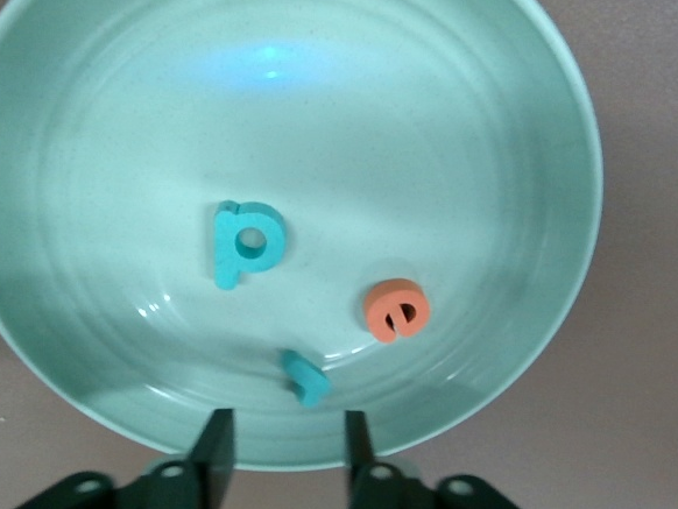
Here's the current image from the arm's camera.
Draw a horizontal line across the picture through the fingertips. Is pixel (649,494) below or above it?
below
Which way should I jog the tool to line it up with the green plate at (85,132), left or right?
left
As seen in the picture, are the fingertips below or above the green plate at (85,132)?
below
